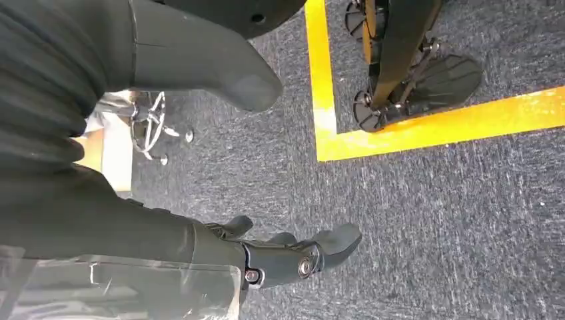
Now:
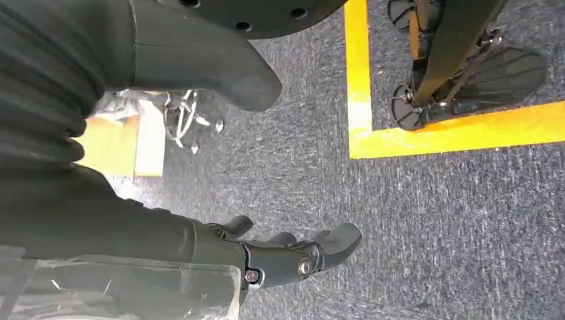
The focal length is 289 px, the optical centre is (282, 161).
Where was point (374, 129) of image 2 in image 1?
[338, 132]
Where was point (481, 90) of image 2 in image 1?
[429, 92]
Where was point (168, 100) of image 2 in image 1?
[135, 112]
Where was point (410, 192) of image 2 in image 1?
[375, 189]
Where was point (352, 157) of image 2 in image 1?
[319, 159]
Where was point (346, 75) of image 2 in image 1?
[310, 82]
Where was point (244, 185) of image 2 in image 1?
[217, 194]
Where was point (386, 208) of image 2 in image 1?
[353, 206]
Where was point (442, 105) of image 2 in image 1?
[398, 106]
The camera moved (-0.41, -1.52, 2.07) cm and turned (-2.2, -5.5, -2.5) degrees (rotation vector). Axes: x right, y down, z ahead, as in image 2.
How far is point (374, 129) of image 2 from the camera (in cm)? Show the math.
Match in image 1: (338, 132)
Lens distortion: small
Corrected for the turn = (338, 132) rotated by (2.2, 5.5, 2.5) degrees = (369, 123)
Disparity in y = 123 - 129 = -6 px, too small to triangulate
Depth by eye: about 66.0 cm
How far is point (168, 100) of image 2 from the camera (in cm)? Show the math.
Match in image 1: (135, 112)
Lens distortion: small
Corrected for the turn = (135, 112) rotated by (2.2, 5.5, 2.5) degrees = (170, 97)
Disparity in y = 97 - 100 = -3 px, too small to triangulate
Depth by eye: about 117.2 cm
